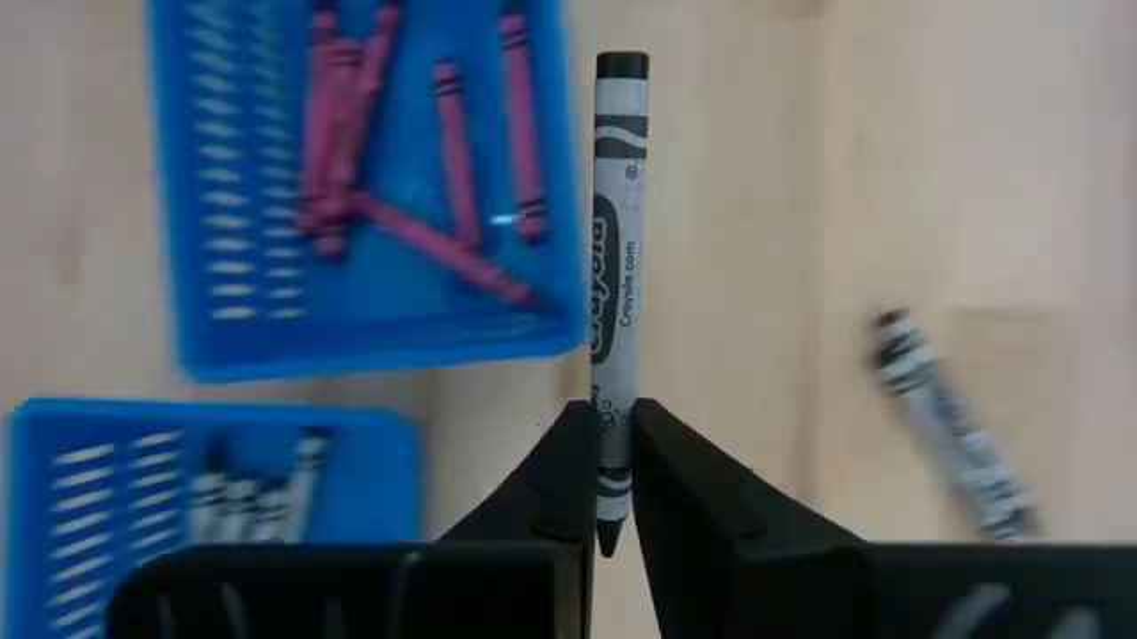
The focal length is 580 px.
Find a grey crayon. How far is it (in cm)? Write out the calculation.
Position in the image: (972, 469)
Endpoints: (925, 444), (970, 415)
Span in the image = √((970 − 925)² + (444 − 415)²) = 54 px
True span ≈ 1.7 cm
Distance = focal length × true span / span in the image = 580 × 1.7 / 54 = 18.3 cm
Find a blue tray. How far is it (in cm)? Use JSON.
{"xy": [96, 520], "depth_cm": 18.2}
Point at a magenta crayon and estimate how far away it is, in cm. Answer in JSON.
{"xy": [448, 80], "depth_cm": 20.1}
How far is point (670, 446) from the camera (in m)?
0.08
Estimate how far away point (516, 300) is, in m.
0.19
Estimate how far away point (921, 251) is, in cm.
20.3
